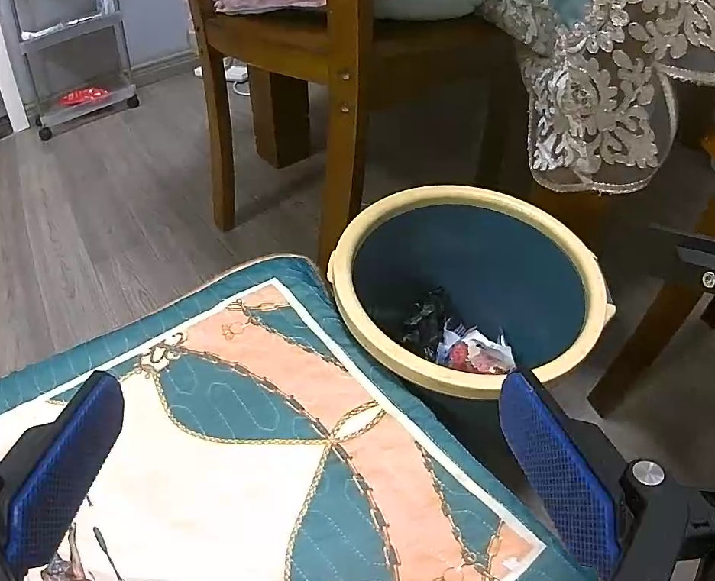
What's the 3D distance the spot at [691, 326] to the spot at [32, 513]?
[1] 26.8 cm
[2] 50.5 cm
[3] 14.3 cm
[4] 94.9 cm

4

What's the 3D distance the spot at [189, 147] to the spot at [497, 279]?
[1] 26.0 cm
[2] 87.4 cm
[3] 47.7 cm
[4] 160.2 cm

2

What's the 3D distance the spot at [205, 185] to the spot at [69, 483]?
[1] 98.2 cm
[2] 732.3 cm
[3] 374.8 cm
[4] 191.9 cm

1

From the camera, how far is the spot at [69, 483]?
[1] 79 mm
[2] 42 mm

1

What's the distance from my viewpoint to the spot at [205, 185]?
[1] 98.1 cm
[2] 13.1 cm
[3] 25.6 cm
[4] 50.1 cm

1

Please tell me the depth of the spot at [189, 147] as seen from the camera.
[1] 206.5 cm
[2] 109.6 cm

2

